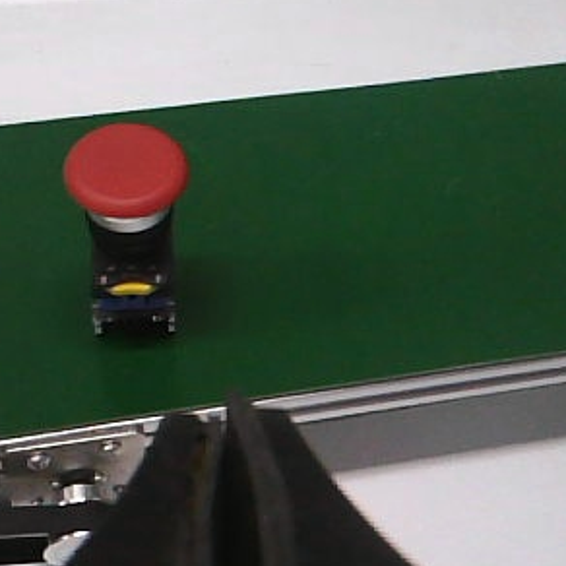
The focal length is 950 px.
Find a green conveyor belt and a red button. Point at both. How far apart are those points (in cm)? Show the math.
Green conveyor belt: at (378, 231), depth ~ 37.9 cm
Red button: at (125, 171), depth ~ 28.6 cm
Gap in the image plane ~ 9.3 cm
Depth gap = 37.9 - 28.6 = 9.3 cm
Total distance = sqrt(gap in the image plane**2 + depth gap**2) = sqrt(9.3**2 + 9.3**2) = 13.2 cm
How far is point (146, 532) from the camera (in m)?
0.087
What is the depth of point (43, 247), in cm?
36.9
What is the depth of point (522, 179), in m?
0.399
